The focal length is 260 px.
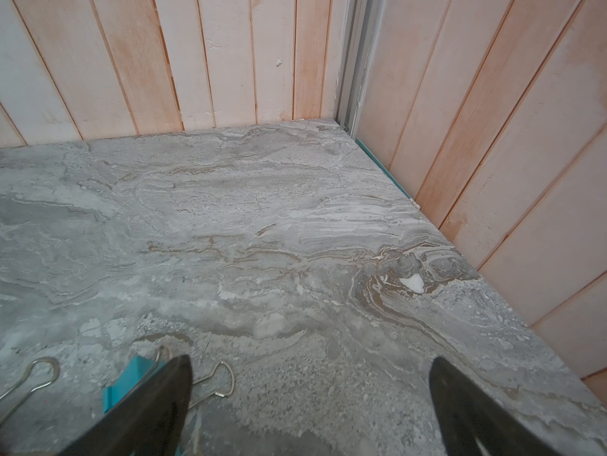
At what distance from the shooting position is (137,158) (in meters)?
0.336

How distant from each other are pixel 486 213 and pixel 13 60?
558 mm

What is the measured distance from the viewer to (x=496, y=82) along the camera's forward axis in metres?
0.242

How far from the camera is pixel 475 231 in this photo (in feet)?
0.937

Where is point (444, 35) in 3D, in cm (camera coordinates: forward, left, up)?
(28.5, -16.2, 20.5)

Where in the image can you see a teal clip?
(134, 379)

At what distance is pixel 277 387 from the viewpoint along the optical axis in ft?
0.547

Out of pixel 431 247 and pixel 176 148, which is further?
pixel 176 148

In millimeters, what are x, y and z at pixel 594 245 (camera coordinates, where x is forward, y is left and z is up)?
(195, -230, -13)

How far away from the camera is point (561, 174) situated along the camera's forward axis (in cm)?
20.7

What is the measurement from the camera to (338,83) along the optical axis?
442 millimetres

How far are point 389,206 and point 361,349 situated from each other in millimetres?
169

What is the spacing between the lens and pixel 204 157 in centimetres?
34.6

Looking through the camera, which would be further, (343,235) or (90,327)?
(343,235)

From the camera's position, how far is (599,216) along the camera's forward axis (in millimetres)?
190

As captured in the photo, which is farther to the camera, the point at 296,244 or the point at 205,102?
the point at 205,102

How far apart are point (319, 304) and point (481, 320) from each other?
0.135 metres

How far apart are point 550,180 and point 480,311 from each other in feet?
0.401
